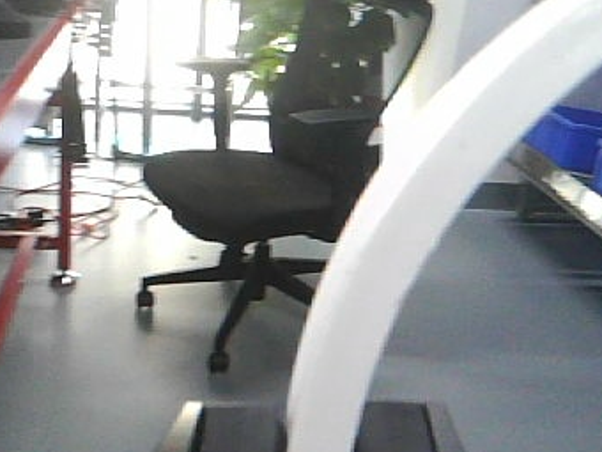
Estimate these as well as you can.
The camera is separated from the surface at (202, 188) by 7.0 feet.
The scene depth at the surface at (192, 176) is 7.3 feet.
Looking through the camera, the surface at (30, 312) is about 7.6 feet away.
From the viewpoint of this photo, the surface at (107, 311) is 7.8 feet away.
The range from the camera to the surface at (355, 263) is 0.3 feet.
The distance from the surface at (211, 226) to the surface at (107, 311) is 1.6 feet.
The 3D distance between the surface at (355, 263) and the surface at (192, 176) comes to 7.1 feet.
The surface at (487, 123) lies at roughly 0.3 feet from the camera.
